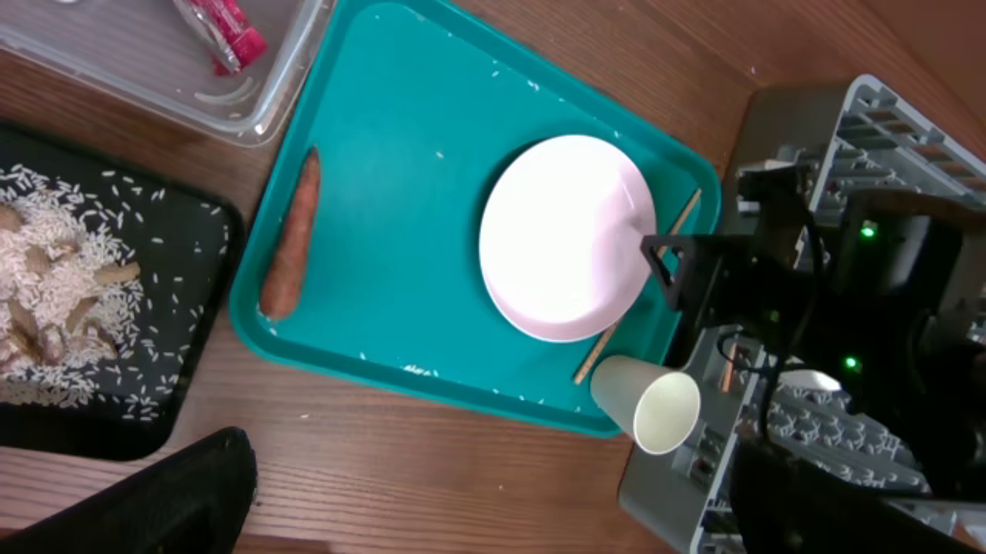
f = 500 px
<question>gripper to the teal tray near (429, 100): go left or go right?
A: left B: right</question>
<answer>A</answer>
<question>camera view, up or down, to get the fingers pointed at the teal tray
A: up B: down</question>
<answer>A</answer>
<question>How far must the end effector move forward until its tips are level with the teal tray?
A: 1007 millimetres B: 349 millimetres C: 707 millimetres D: 497 millimetres</question>
<answer>B</answer>
